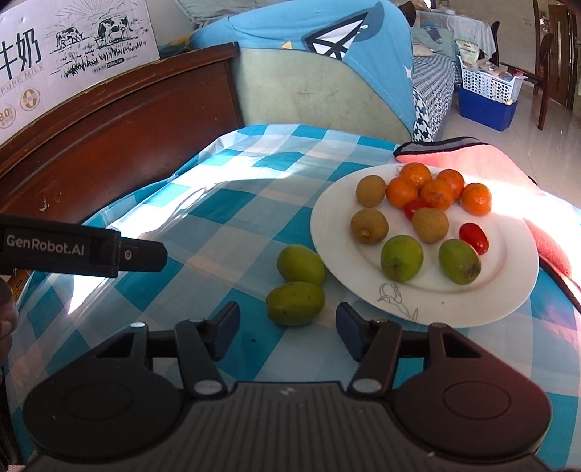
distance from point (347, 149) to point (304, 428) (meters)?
0.37 m.
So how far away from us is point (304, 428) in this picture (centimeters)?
4 cm.
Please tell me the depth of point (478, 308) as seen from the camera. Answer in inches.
5 in.
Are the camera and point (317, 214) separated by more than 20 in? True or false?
False.
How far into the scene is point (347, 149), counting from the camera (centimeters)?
36 cm.
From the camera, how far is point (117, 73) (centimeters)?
28 cm.
